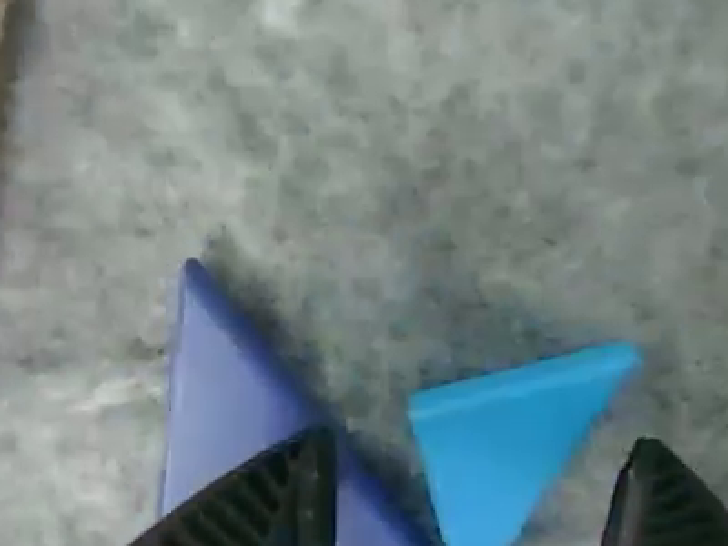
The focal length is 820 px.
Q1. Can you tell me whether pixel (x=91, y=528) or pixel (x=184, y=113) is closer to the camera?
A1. pixel (x=184, y=113)

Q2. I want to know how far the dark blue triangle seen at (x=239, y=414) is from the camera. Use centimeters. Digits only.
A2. 12.5

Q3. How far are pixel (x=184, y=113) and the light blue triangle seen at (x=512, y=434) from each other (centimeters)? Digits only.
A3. 6.6

